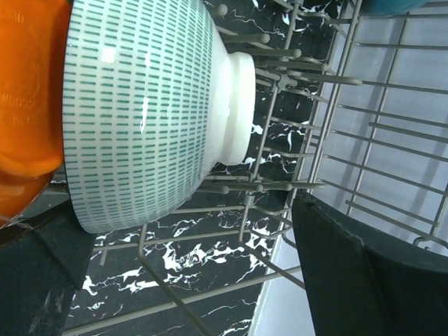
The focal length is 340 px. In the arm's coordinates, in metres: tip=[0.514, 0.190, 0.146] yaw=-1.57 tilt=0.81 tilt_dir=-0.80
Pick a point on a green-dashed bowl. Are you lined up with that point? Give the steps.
Green-dashed bowl: at (142, 99)
Going straight down, the gripper lands at: (93, 135)
Offset right in the picture ~ -0.032 m (measured parallel to the ground, though from here the point appears right of the landing spot)
Offset up in the picture ~ 0.050 m
Picture right, in the arm's axes = (cos(yaw), sin(yaw)) = (cos(-1.57), sin(-1.57)) = (0.001, -1.000)
Picture up, in the arm's axes = (-sin(yaw), cos(yaw)) = (1.000, 0.001)
Move = offset right * picture right + offset up * picture up = -0.032 * (0.001, -1.000) + 0.050 * (1.000, 0.001) = (0.050, 0.032) m
Target = tip + move = (0.514, 0.190) + (0.050, 0.032) = (0.564, 0.222) m
Length of the move = sqrt(0.050**2 + 0.032**2) = 0.059 m
Lined up (within 0.02 m)? 0.059 >= 0.02, so no
